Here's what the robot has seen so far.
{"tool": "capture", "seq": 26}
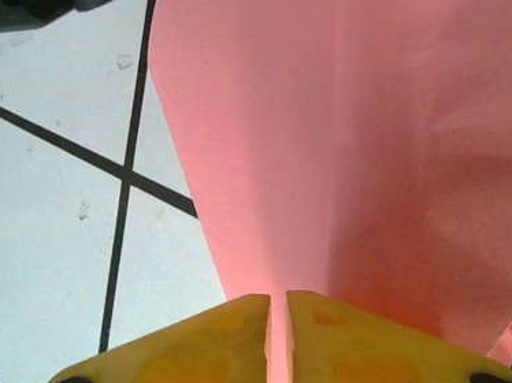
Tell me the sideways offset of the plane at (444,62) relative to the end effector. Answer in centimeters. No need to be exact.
3 to the right

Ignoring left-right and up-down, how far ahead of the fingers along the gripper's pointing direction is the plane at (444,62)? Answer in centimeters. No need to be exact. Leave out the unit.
2

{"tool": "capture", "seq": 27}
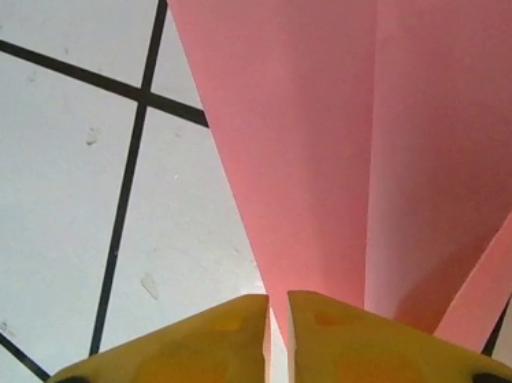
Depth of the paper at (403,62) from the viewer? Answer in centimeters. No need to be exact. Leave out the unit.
11

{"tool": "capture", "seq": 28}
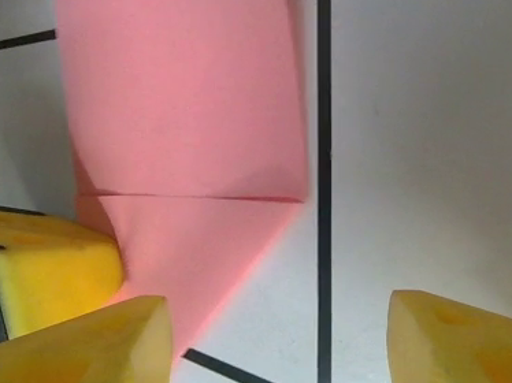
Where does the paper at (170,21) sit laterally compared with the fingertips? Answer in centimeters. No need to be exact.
3 to the left

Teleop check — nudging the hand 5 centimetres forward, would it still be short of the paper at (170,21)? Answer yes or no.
Yes

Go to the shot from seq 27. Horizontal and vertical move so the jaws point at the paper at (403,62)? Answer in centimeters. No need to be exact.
3 to the right and 3 up

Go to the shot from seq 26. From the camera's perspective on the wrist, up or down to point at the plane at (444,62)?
up

